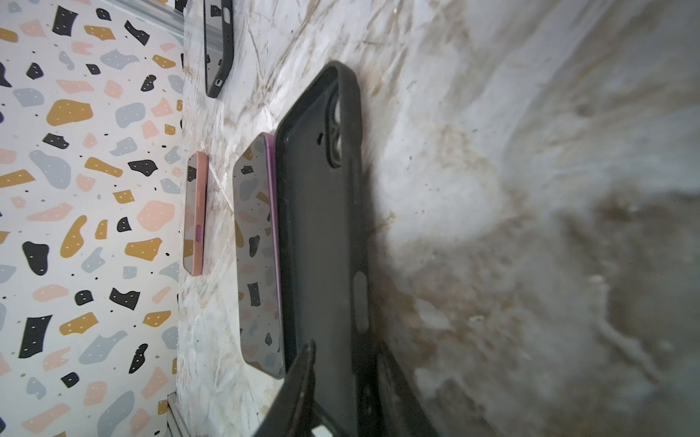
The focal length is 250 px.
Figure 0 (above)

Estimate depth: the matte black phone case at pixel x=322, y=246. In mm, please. roughly 120 mm
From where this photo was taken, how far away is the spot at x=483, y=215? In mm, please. roughly 72 mm
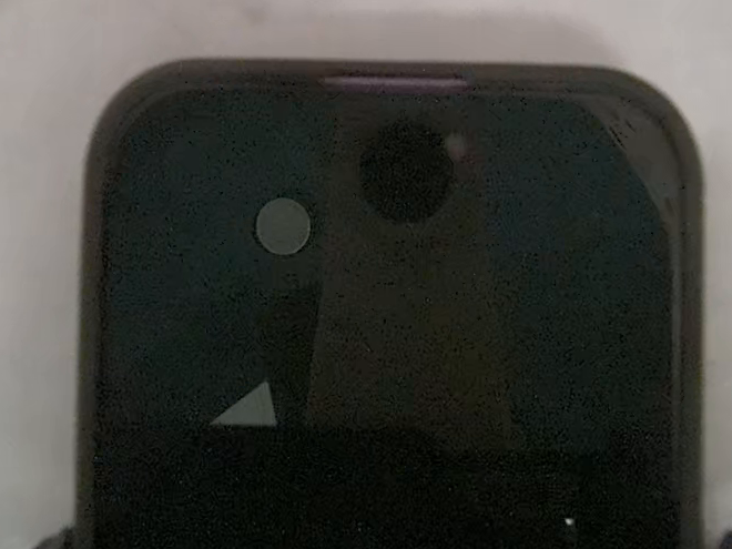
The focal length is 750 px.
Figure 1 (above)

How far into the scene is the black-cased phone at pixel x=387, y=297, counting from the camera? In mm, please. roughly 89 mm
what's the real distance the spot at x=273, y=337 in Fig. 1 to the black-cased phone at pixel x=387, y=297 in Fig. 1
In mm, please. roughly 14 mm
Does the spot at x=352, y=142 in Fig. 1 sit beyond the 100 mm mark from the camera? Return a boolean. false
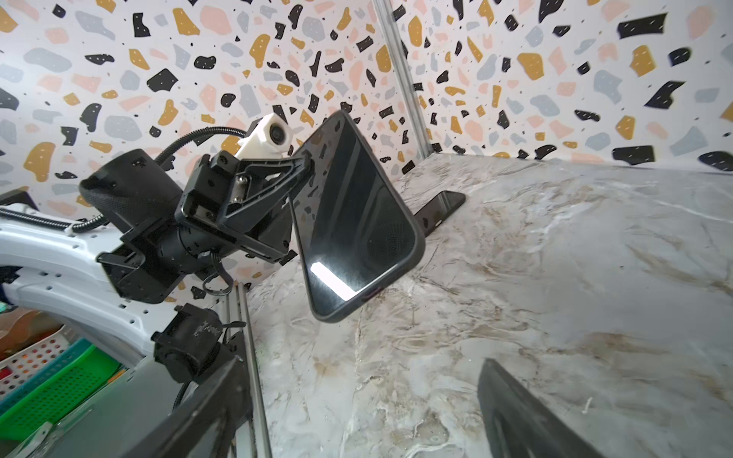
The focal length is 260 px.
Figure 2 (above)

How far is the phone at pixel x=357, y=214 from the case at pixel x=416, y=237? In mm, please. roughly 43 mm
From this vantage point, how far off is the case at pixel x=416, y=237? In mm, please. roughly 121 mm
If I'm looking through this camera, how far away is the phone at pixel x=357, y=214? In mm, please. roughly 151 mm
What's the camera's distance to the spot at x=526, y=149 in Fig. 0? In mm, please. roughly 65 mm
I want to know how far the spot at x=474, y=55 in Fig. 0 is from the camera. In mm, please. roughly 77 mm
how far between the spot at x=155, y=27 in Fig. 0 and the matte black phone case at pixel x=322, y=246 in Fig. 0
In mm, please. roughly 707 mm
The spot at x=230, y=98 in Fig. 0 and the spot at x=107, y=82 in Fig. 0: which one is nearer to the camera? the spot at x=230, y=98 in Fig. 0
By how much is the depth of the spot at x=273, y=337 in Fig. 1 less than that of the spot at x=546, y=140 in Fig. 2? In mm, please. 485 mm
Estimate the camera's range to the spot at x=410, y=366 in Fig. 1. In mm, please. roughly 90 mm
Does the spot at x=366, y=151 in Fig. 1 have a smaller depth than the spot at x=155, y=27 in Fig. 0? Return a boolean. true
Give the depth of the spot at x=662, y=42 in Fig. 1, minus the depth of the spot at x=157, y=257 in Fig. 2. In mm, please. -175 mm
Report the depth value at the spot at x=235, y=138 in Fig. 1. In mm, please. roughly 87 mm
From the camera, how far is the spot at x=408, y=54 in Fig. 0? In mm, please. roughly 95 mm
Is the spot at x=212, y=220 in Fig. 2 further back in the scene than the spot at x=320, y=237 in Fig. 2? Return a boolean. true
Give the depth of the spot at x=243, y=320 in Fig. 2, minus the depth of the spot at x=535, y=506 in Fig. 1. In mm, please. 498 mm
